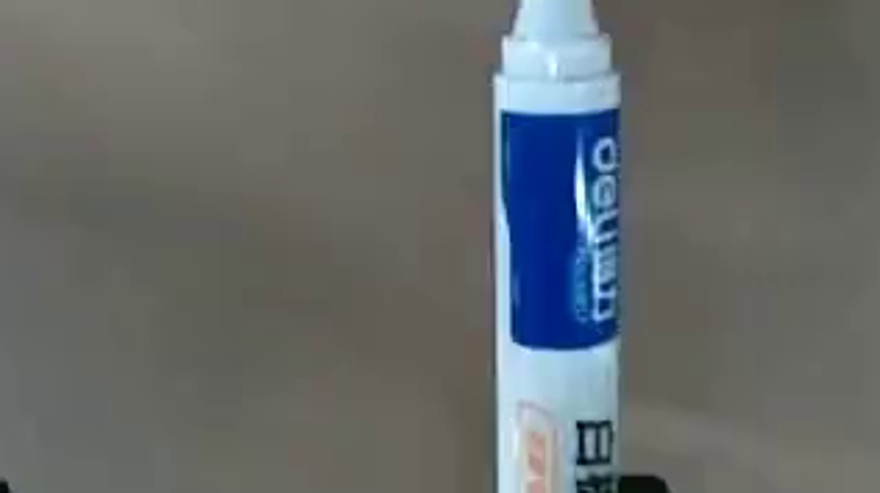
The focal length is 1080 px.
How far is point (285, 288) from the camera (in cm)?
20.6
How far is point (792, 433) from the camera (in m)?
0.178
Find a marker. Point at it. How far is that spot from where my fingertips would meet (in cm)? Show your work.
Where the fingertips would meet: at (320, 491), depth ~ 15.6 cm
Marker: at (558, 149), depth ~ 11.4 cm
Ahead = object depth - fingertip depth = 11.4 - 15.6 = -4.2 cm
Right of the fingertips ~ 2.7 cm
Down from the fingertips ~ -5.1 cm
Straight-line distance = sqrt(ahead**2 + right**2 + down**2) = sqrt((-4.2)**2 + 2.7**2 + (-5.1)**2) = 7.1 cm
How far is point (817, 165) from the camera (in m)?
0.163
